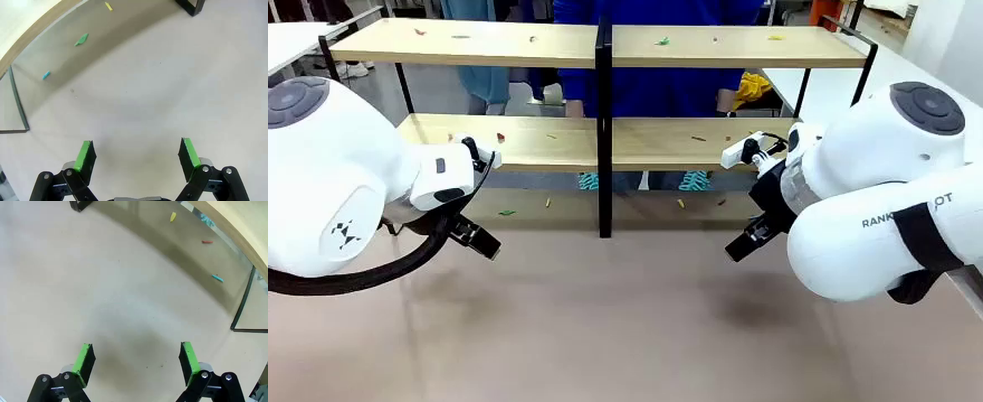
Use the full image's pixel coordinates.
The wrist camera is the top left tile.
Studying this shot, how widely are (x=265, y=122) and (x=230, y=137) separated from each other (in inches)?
3.39

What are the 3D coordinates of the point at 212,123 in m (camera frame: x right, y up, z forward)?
(0.125, -0.033, 0.221)

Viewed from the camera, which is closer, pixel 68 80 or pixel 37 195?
pixel 37 195

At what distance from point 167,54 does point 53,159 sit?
11.15 inches

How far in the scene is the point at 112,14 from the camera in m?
0.26

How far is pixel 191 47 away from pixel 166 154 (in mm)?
182

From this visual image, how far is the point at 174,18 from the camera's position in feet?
0.80

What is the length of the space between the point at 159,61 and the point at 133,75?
4.8cm

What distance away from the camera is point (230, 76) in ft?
0.73

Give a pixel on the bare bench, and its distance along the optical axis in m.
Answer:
[167,92], 0.234 m

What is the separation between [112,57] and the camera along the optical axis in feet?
0.82

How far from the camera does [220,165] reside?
213 millimetres

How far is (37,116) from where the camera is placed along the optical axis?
26.0 cm

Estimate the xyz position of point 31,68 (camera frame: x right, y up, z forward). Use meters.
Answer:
(-0.228, 0.076, 0.274)

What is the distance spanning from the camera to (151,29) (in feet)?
0.81

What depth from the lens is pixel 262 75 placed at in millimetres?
213

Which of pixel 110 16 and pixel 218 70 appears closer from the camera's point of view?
pixel 218 70

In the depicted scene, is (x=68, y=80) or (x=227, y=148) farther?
(x=68, y=80)
